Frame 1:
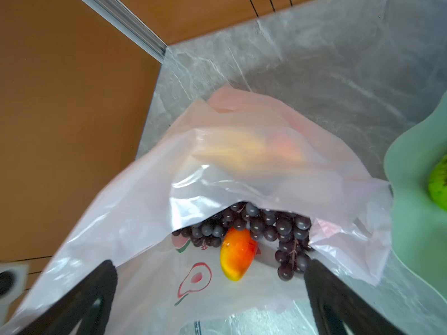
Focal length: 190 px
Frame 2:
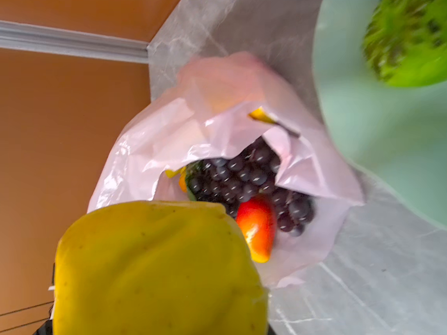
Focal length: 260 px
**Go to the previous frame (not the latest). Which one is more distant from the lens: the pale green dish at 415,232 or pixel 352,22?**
Pixel 352,22.

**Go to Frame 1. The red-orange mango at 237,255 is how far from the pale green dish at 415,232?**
Roughly 18.9cm.

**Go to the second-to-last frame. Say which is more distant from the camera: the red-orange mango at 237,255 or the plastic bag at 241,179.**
The red-orange mango.

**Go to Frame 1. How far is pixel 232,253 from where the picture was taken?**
Roughly 27.0cm.

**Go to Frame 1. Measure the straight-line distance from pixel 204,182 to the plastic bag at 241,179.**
Roughly 2.9cm.

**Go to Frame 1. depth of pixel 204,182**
Roughly 14.7cm.

